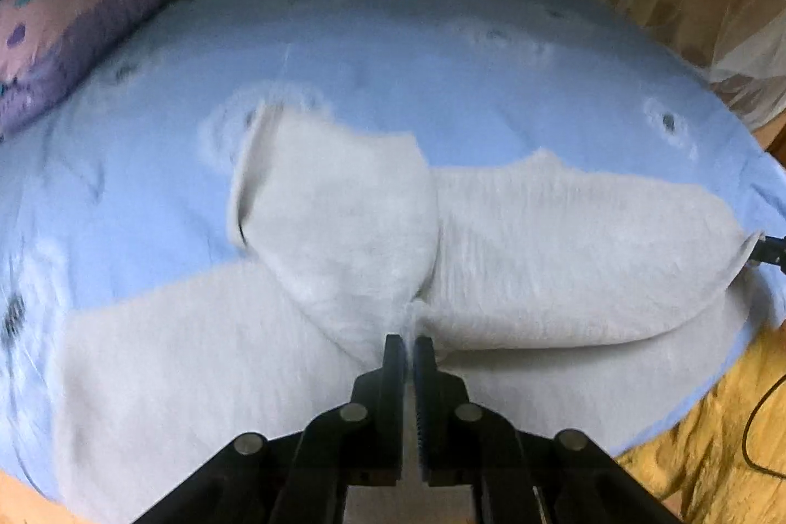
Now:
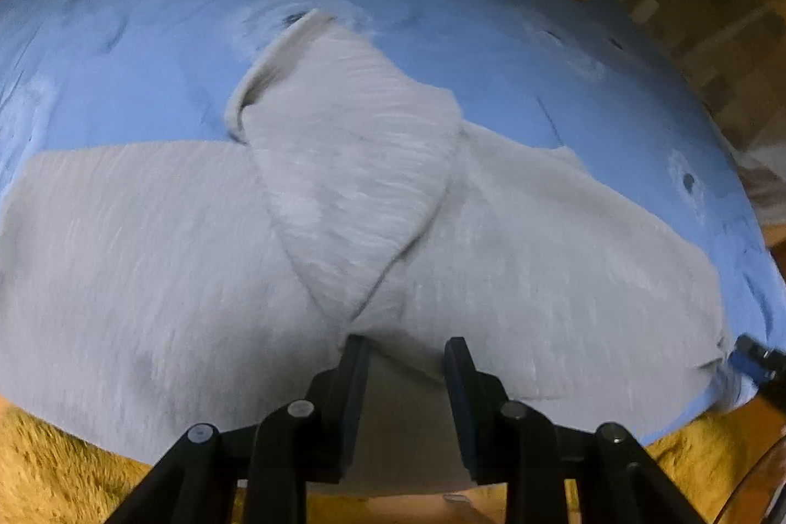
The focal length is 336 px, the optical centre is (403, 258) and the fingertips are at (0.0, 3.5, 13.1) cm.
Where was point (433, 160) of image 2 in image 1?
[420, 211]
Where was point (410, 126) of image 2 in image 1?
[390, 188]
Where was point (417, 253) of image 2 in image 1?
[433, 292]
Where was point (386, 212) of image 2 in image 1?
[394, 266]
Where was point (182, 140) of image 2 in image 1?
[199, 269]
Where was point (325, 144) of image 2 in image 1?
[322, 227]
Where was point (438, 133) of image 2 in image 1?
[417, 186]
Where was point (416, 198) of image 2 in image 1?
[416, 247]
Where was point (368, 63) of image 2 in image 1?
[331, 140]
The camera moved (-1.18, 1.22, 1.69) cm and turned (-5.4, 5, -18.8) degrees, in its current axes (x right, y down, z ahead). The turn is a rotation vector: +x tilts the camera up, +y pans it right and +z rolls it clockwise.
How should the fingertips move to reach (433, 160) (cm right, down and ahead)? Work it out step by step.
Match in image 1: (420, 211)
Lens distortion: too large to triangulate
Depth ≈ 15.9 cm
Right of the camera ≈ 1.4 cm
Down from the camera ≈ -4.8 cm
From the fingertips = (right, down, depth) - fingertips = (1.4, -4.8, 15.9) - (0.0, 3.5, 13.1) = (1.4, -8.3, 2.8) cm
Would the fingertips close on that exact spot? no
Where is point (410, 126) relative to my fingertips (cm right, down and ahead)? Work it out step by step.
Match in image 1: (390, 188)
Lens distortion: too large to triangulate
Depth ≈ 16.0 cm
Right of the camera ≈ 0.3 cm
Down from the camera ≈ -6.7 cm
From the fingertips = (right, down, depth) - fingertips = (0.3, -6.7, 16.0) - (0.0, 3.5, 13.1) = (0.3, -10.2, 2.9) cm
Would the fingertips close on that exact spot? no
